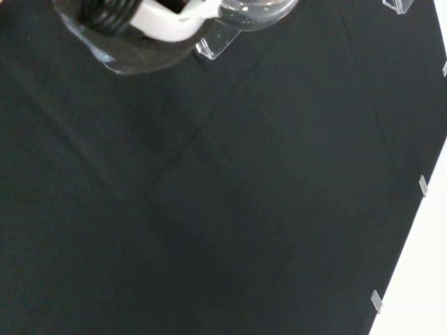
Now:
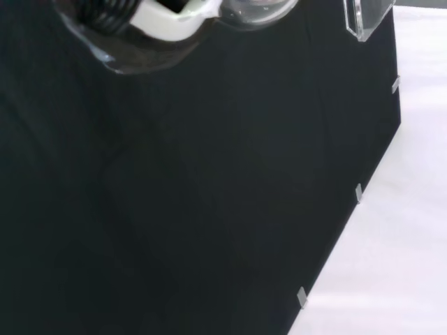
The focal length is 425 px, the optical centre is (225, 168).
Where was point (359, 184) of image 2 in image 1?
[422, 176]
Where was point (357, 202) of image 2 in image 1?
[423, 195]
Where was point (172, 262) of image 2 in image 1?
[235, 273]
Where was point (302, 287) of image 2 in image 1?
[375, 291]
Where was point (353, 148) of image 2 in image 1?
[410, 138]
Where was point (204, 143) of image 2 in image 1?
[251, 149]
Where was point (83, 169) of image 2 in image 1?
[136, 186]
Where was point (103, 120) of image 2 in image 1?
[150, 136]
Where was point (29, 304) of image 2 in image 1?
[100, 324]
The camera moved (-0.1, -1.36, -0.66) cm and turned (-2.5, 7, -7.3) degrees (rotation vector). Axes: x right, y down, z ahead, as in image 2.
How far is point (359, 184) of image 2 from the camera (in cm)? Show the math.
Same point in image 1: (422, 176)
Lens distortion: small
Corrected for the turn = (422, 176) rotated by (2.5, -7, 7.3) degrees = (361, 178)
Disparity in y = 178 - 184 = -6 px, too small to triangulate
Depth ≈ 89.1 cm
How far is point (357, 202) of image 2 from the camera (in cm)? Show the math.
Same point in image 1: (423, 195)
Lens distortion: small
Corrected for the turn = (423, 195) rotated by (2.5, -7, 7.3) degrees = (359, 196)
Disparity in y = 196 - 202 = -6 px, too small to triangulate
Depth ≈ 89.7 cm
